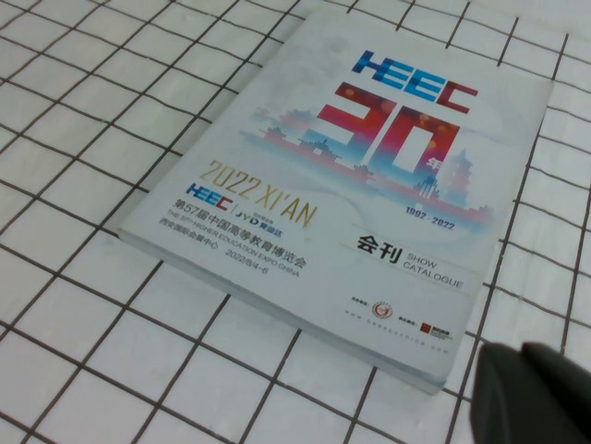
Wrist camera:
To pick up the book, how wide is it across? Give it in metres. Leave out the unit. 0.218
